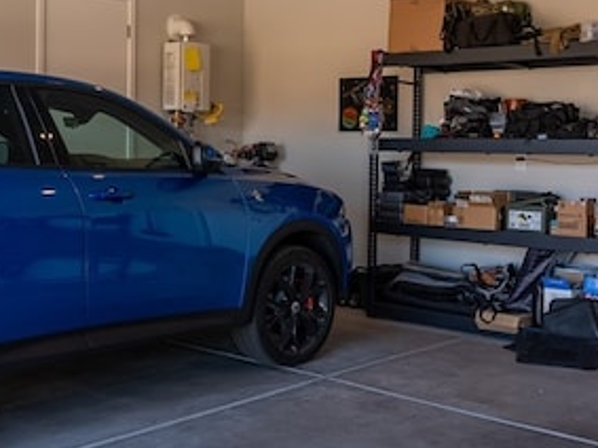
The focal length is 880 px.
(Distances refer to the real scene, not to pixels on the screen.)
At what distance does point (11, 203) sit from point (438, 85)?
4206 mm

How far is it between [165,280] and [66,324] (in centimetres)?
56

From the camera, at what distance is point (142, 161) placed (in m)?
4.09

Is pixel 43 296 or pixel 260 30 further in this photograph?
pixel 260 30

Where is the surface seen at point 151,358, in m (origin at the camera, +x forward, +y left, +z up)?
(5.05, 0.85, -0.76)

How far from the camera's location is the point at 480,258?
6670 mm

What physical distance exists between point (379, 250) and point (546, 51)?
2.35m

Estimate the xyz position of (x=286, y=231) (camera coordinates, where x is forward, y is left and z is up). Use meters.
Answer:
(4.74, 0.07, -0.04)

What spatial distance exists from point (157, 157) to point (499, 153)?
2.80m

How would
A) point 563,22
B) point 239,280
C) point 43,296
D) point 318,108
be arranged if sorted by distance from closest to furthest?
point 43,296
point 239,280
point 563,22
point 318,108

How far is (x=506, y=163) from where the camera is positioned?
21.2 ft

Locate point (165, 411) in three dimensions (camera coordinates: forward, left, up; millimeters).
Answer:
(4112, 619, -863)

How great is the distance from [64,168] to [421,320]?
333 cm

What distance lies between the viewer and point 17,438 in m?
3.69

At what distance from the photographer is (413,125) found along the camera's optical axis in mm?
6878

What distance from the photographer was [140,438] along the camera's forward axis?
373 cm

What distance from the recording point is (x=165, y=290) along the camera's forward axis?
13.4 ft

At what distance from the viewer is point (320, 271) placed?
5067mm

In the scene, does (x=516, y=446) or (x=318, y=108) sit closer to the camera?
(x=516, y=446)

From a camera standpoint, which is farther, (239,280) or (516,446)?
(239,280)

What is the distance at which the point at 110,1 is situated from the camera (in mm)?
6970

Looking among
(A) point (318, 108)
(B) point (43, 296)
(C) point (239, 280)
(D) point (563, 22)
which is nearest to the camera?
(B) point (43, 296)

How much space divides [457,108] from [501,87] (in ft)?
1.74
